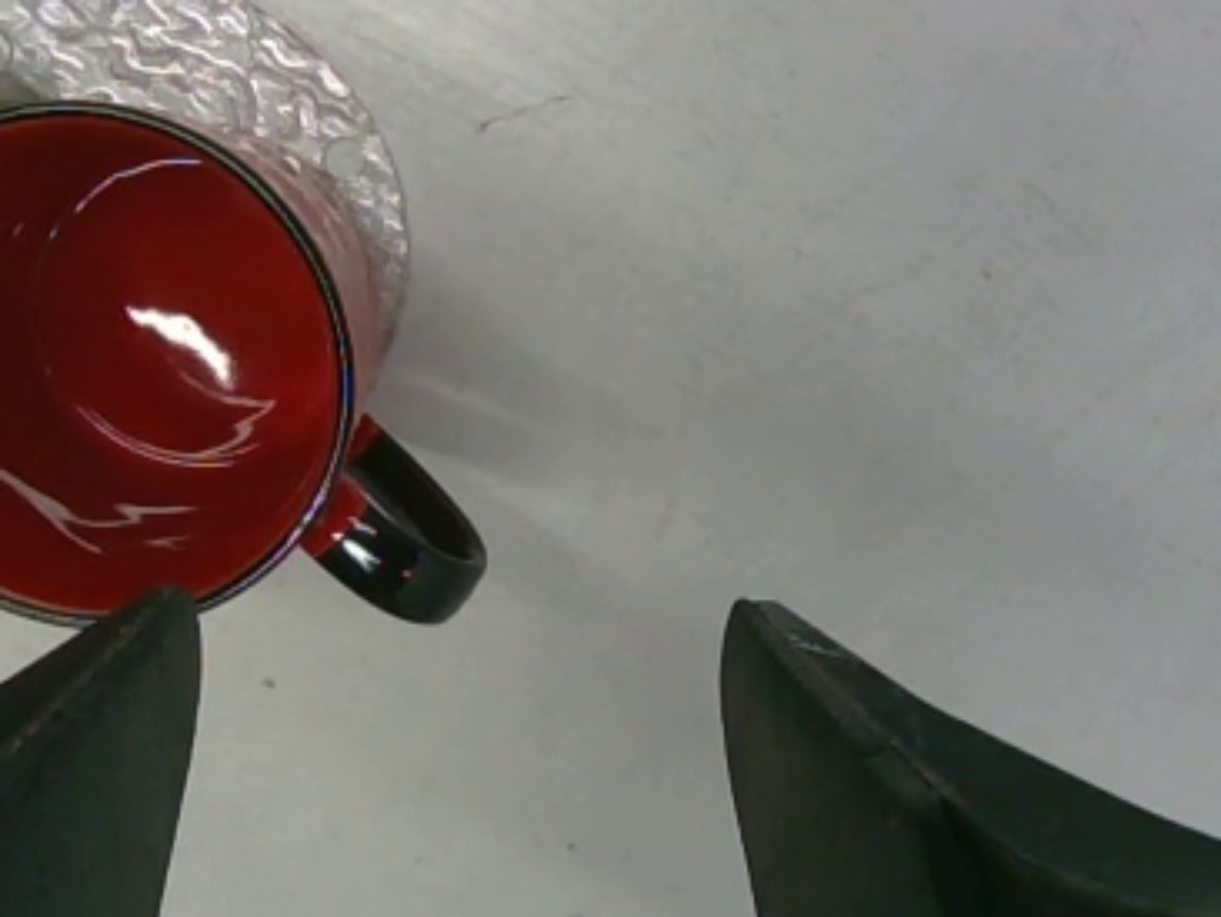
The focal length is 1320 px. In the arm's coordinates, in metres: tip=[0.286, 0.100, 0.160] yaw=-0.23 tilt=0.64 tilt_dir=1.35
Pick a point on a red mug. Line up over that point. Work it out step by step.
Red mug: at (105, 325)
Where the gripper would land: (471, 387)
Gap right in the picture ≈ -0.082 m
Gap up in the picture ≈ 0.016 m
Picture right, in the arm's axes = (cos(yaw), sin(yaw)) = (cos(-0.23), sin(-0.23)) = (0.974, -0.228)
Picture up, in the arm's axes = (-sin(yaw), cos(yaw)) = (0.228, 0.974)
Move = gap right · picture right + gap up · picture up = -0.082 · (0.974, -0.228) + 0.016 · (0.228, 0.974) = (-0.076, 0.034) m
Goal = tip + move = (0.286, 0.100) + (-0.076, 0.034) = (0.210, 0.134) m
Distance to move = √((-0.076)² + 0.034²) = 0.083 m
Already lined up (within 0.02 m)? 0.083 ≥ 0.02, so no
